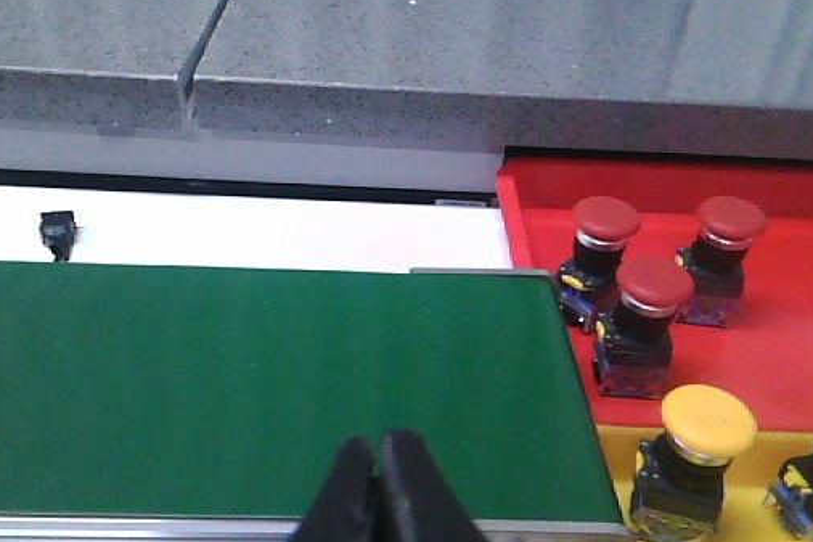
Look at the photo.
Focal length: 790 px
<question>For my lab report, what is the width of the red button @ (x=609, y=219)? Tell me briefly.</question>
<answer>The width of the red button @ (x=609, y=219) is 4 centimetres.</answer>
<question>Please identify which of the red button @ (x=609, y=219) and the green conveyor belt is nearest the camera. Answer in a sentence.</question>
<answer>For the red button @ (x=609, y=219) versus the green conveyor belt, closer to the camera is the green conveyor belt.</answer>
